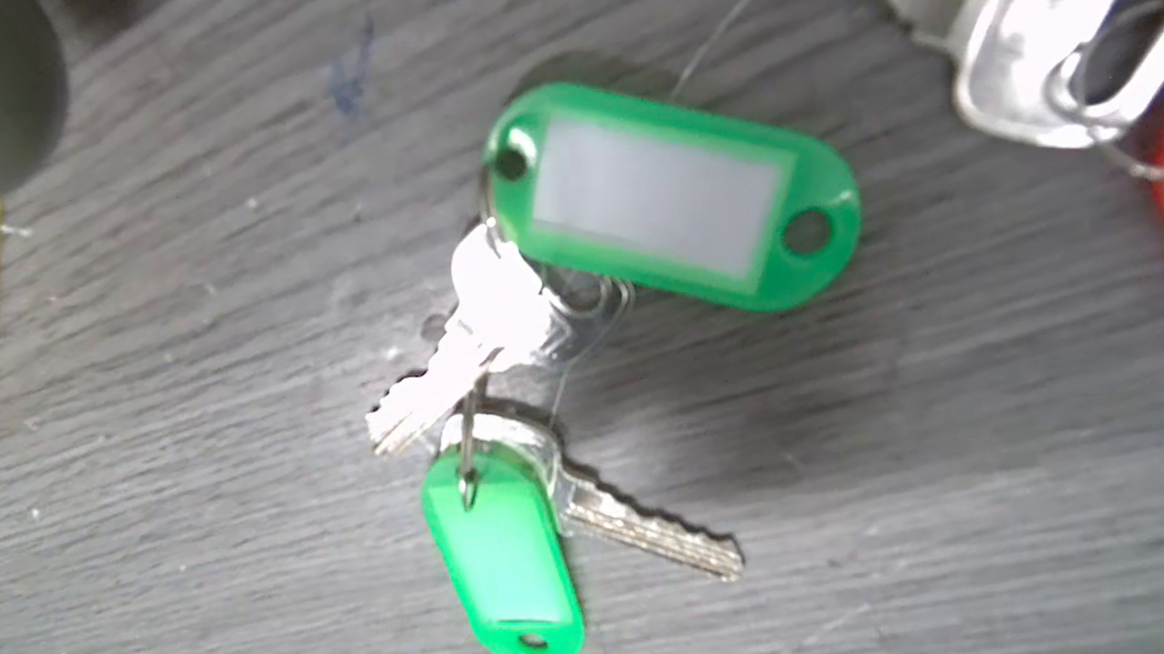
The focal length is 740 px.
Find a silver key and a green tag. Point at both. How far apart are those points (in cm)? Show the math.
Silver key: pixel (586, 505), depth ≈ 12.3 cm
Green tag: pixel (646, 192), depth ≈ 9.5 cm
Gap across the image ≈ 4.3 cm
Depth gap = 12.3 − 9.5 = 2.8 cm
Distance = √(gap across the image² + depth gap²) = √(4.3² + 2.8²) = 5.1 cm
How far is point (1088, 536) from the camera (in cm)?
10.7
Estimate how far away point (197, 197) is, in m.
0.11
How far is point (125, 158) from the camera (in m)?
0.11
